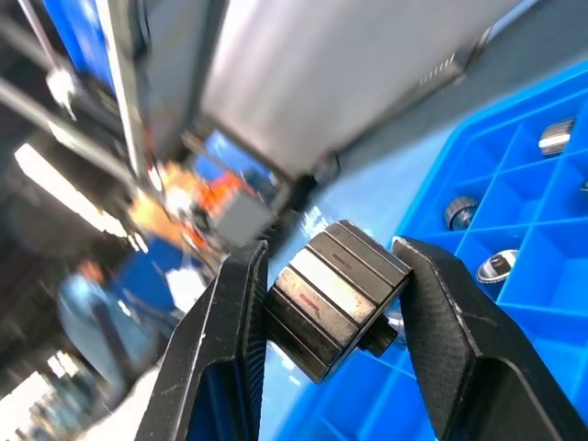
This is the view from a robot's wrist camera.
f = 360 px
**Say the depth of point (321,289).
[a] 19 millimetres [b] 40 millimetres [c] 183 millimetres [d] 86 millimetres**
[d] 86 millimetres

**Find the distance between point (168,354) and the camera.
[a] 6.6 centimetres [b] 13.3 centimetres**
[a] 6.6 centimetres

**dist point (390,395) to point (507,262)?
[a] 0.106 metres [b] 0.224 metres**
[a] 0.106 metres

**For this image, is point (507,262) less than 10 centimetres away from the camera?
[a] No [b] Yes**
[a] No

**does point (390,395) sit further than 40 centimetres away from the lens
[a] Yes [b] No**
[b] No

